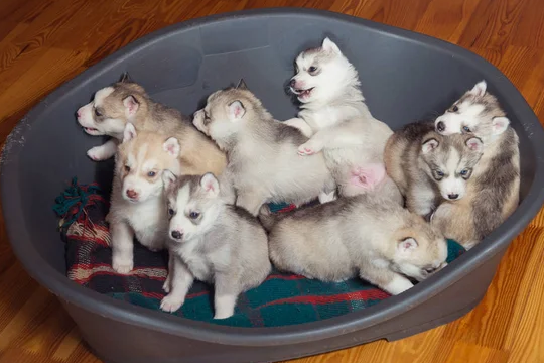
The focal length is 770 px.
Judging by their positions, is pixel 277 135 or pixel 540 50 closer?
pixel 277 135

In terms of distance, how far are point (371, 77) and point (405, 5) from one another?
97 cm

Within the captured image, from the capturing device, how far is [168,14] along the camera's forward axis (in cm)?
335

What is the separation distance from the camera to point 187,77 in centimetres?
252

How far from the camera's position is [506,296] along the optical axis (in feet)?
7.11

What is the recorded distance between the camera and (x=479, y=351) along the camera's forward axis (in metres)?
2.02

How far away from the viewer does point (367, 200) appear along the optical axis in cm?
203

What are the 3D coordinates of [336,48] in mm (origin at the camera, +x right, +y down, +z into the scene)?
(206, -420, 2427)

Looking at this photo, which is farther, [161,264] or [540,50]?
[540,50]

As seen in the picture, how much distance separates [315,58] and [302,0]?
1.10 metres

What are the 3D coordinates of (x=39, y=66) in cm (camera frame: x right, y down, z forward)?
(-94, -47, 311)

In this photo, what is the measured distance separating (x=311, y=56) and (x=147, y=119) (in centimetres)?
55

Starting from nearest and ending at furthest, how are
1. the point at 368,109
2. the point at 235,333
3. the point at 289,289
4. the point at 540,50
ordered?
the point at 235,333, the point at 289,289, the point at 368,109, the point at 540,50

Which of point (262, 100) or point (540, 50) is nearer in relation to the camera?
point (262, 100)

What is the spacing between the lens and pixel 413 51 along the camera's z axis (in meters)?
2.42

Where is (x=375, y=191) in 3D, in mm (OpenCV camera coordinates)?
(304, 28, 2255)

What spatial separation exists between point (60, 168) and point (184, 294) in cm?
58

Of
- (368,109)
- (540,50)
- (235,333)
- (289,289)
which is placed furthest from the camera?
(540,50)

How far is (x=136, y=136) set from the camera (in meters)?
2.05

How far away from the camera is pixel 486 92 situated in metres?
2.24

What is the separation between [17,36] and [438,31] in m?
1.79

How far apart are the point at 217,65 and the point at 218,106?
0.34 metres

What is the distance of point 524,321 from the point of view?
6.87ft
